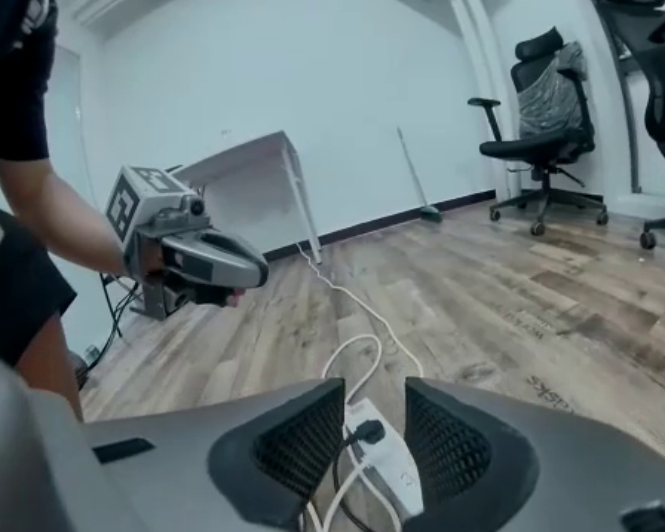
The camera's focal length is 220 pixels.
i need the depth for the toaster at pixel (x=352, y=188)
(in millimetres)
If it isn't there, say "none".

none

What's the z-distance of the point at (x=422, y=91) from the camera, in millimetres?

Approx. 1483 mm

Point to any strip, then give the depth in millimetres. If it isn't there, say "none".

(x=398, y=470), 231 mm

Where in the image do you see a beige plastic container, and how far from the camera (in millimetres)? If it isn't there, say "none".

none

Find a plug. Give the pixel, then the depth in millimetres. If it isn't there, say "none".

(x=370, y=431), 288 mm

